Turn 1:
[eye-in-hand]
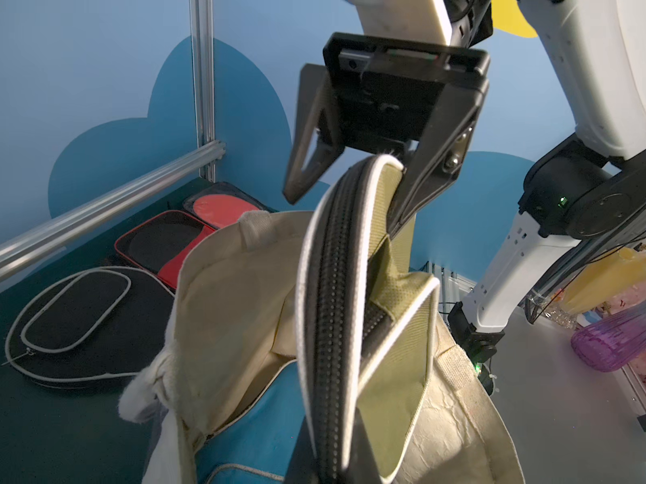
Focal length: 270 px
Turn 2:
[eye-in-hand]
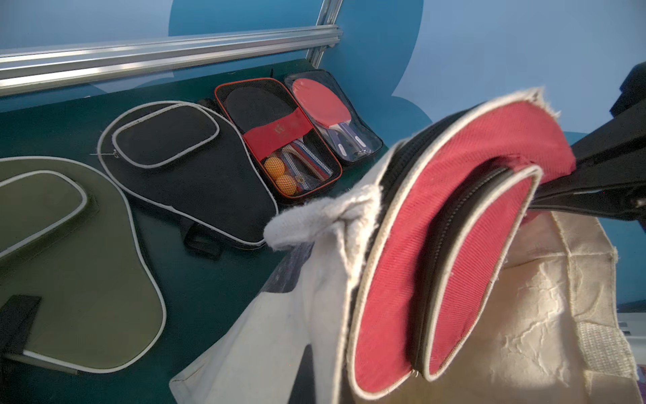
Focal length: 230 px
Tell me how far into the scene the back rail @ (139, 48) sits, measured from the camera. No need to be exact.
14 inches
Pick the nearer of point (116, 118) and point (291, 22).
point (116, 118)
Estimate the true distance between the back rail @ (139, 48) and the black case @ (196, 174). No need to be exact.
8 inches
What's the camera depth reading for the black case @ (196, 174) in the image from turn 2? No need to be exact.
13 inches
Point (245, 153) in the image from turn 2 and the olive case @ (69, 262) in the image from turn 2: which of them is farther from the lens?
point (245, 153) in the image from turn 2
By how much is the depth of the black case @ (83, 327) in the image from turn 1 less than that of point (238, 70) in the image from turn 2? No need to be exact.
4 inches
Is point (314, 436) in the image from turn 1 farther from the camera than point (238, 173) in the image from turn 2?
no
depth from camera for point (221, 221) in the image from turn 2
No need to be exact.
13 inches
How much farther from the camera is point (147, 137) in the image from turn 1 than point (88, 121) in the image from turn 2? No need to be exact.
11 inches
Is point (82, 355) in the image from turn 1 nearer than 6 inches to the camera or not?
no
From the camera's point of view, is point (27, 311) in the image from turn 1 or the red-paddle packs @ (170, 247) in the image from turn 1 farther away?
the red-paddle packs @ (170, 247) in the image from turn 1
